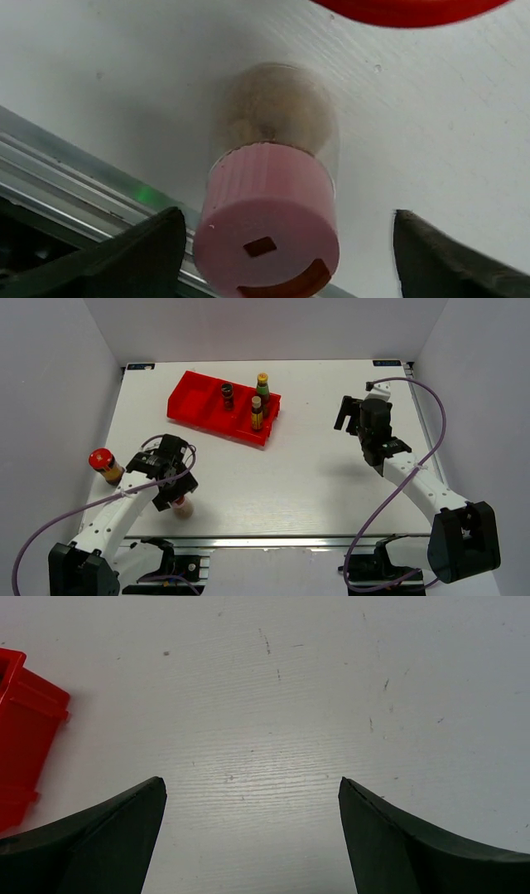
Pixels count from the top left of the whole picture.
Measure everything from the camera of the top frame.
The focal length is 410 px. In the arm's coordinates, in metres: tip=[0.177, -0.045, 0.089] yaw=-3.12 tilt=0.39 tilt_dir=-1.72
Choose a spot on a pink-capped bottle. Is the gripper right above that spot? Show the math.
Pink-capped bottle: at (266, 239)
Going straight down, the gripper lands at: (287, 217)
Offset right in the picture ≈ -0.007 m
Offset up in the picture ≈ 0.008 m (measured in the arm's xy plane; from this camera angle, the point appears below the landing spot)
Picture right, in the arm's axes = (cos(yaw), sin(yaw)) = (cos(-3.12), sin(-3.12)) = (-1.000, -0.022)
Picture up, in the arm's axes = (-sin(yaw), cos(yaw)) = (0.022, -1.000)
Move = offset right × picture right + offset up × picture up = -0.007 × (-1.000, -0.022) + 0.008 × (0.022, -1.000) = (0.007, -0.008) m
Target = tip + move = (0.177, -0.045) + (0.007, -0.008) = (0.184, -0.053) m
Length of the move = √(0.007² + (-0.008)²) = 0.011 m
Lined up (within 0.02 m)? 0.011 < 0.02, so yes
